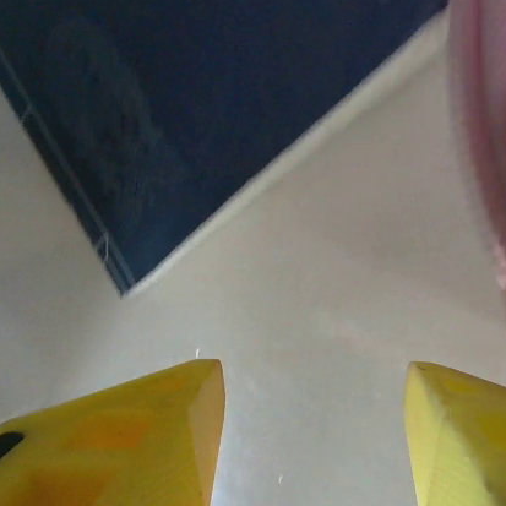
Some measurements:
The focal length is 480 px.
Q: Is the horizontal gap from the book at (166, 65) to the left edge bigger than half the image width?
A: no
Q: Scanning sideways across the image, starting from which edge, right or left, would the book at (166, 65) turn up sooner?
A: left
